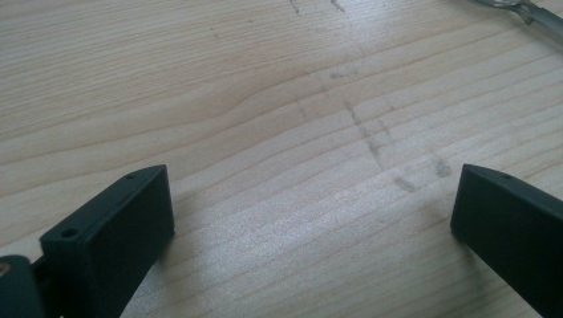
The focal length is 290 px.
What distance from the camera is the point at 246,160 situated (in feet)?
0.372

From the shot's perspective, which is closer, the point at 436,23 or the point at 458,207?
the point at 458,207

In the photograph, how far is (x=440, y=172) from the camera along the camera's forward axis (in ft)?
0.361

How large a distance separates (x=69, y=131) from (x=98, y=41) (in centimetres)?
5.0

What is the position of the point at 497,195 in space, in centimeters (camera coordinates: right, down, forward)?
(5.4, 0.9, 7.1)

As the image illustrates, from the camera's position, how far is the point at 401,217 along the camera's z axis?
10.3cm

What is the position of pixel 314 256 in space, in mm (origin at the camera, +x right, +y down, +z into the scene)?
(11, 33, 98)

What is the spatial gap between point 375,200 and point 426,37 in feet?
0.290

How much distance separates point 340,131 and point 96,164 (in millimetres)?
99

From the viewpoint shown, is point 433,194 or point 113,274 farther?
point 433,194

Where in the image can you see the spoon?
(525, 12)

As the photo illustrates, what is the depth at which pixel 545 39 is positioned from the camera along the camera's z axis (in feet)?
0.449

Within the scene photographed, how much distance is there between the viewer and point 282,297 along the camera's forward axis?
0.093 m

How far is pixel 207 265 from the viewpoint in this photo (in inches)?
3.85

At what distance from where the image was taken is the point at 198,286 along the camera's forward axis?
0.312ft

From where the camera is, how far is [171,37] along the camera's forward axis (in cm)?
14.0

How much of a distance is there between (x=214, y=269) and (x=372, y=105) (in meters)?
0.090

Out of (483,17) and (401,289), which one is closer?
(401,289)
